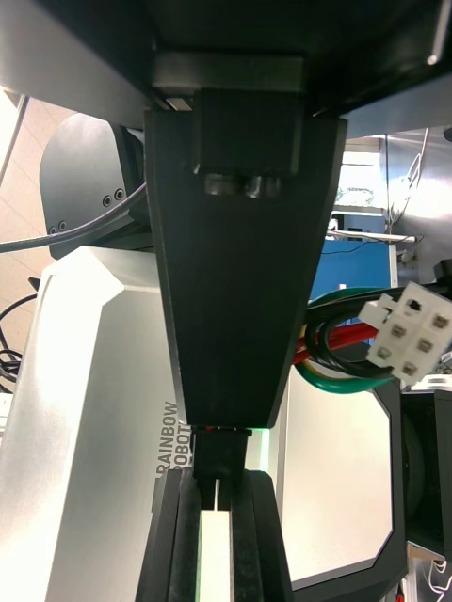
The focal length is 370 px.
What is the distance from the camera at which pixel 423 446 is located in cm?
32.2

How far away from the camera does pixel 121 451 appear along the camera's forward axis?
193mm

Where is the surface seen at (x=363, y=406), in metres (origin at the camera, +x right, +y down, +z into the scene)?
(0.102, 0.075, 0.264)

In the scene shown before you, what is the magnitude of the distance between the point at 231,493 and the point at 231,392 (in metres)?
0.031

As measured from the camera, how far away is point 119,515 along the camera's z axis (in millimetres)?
186

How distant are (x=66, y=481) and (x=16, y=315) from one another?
259.1 centimetres

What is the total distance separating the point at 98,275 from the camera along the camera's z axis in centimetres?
22.6

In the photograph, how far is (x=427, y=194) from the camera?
236.3 cm

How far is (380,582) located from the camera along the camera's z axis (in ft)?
0.795

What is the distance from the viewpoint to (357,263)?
2607mm

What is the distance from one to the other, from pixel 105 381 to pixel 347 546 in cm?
18.6

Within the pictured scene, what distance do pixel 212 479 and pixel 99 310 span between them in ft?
0.453

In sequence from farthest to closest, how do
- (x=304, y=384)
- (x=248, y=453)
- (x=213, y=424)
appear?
1. (x=304, y=384)
2. (x=248, y=453)
3. (x=213, y=424)

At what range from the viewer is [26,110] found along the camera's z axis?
2.745 metres

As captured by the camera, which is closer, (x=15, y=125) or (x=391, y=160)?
(x=15, y=125)

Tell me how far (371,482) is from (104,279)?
0.224 metres

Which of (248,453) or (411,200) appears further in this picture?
(411,200)

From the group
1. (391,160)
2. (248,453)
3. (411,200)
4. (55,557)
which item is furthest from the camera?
(391,160)

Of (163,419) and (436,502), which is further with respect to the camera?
(436,502)

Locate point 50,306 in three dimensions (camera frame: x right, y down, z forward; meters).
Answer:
(-0.107, 0.003, 0.231)

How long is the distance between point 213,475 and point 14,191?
3.106 meters

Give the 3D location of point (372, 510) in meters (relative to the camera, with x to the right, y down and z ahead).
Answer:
(0.103, 0.141, 0.248)

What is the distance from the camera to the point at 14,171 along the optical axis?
267.2 centimetres
